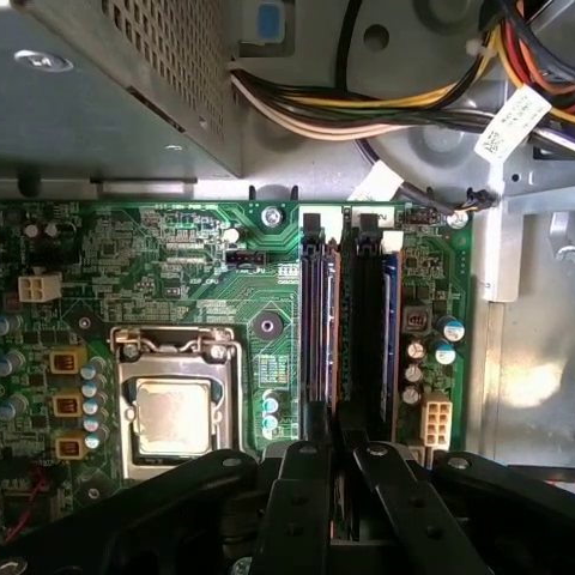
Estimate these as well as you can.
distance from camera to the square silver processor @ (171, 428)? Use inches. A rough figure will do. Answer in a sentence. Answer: The square silver processor @ (171, 428) lies at roughly 8 inches from the camera.
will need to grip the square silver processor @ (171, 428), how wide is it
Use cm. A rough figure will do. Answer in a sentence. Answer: The width of the square silver processor @ (171, 428) is 3 centimeters.
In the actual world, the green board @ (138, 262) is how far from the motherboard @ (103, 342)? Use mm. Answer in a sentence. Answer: From the green board @ (138, 262) to the motherboard @ (103, 342) it is 36 millimeters.
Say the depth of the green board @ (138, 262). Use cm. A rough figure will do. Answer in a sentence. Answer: The camera sees the green board @ (138, 262) at a depth of 19 centimeters.
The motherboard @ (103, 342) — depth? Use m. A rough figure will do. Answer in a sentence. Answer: The motherboard @ (103, 342) appears at a camera distance of 0.19 meters.
